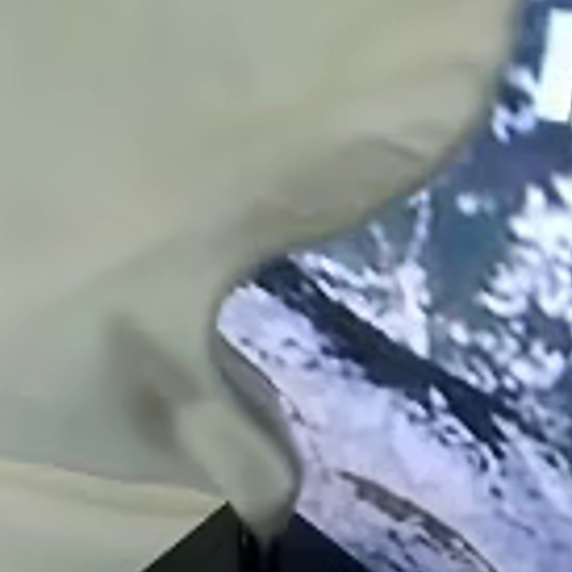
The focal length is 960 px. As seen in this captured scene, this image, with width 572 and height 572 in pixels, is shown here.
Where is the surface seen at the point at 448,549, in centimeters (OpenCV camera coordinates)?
(3.7, 6.1, 22.3)

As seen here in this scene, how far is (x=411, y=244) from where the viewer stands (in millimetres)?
208

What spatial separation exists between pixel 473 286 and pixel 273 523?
0.215ft

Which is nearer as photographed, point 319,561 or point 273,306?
point 319,561

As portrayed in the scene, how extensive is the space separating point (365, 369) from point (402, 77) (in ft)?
0.216

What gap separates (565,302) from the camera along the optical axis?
196mm

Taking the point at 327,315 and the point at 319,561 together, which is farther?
the point at 327,315

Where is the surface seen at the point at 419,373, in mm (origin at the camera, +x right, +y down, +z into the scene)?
(29, 20, 215)

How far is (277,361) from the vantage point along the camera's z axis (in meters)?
0.233

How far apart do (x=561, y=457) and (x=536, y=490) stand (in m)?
0.010

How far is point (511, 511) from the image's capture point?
0.214 metres

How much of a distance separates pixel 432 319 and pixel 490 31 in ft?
0.198

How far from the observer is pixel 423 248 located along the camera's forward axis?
8.14 inches

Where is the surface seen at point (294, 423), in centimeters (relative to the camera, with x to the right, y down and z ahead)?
(0.2, 3.4, 23.5)

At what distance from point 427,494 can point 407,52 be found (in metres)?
0.098

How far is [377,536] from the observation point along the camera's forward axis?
0.231 metres

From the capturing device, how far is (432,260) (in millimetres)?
207

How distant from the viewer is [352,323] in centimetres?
22.0

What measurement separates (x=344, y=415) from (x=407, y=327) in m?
0.028

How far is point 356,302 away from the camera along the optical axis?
0.716ft
